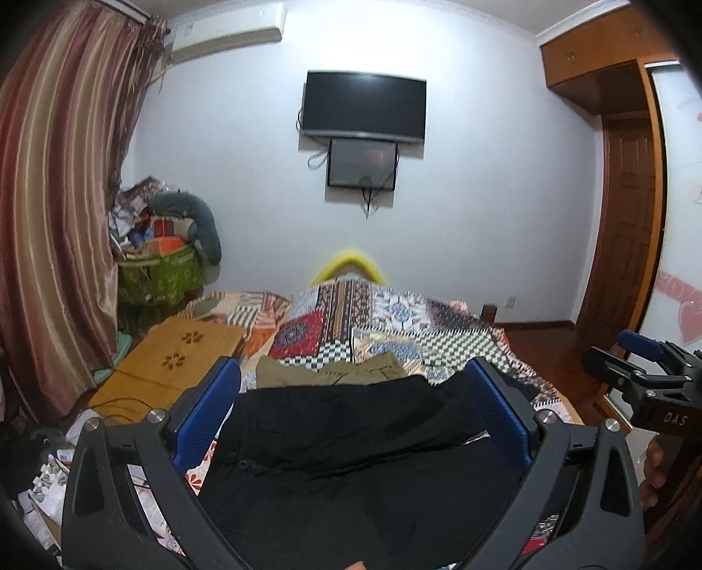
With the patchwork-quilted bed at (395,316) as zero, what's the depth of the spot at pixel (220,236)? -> 2.5ft
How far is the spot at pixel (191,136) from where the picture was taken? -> 4.5ft
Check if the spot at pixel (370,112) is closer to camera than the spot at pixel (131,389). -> no
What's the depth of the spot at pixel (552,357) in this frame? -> 5.1ft
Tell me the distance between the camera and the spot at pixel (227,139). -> 4.6ft
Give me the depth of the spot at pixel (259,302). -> 3.6ft
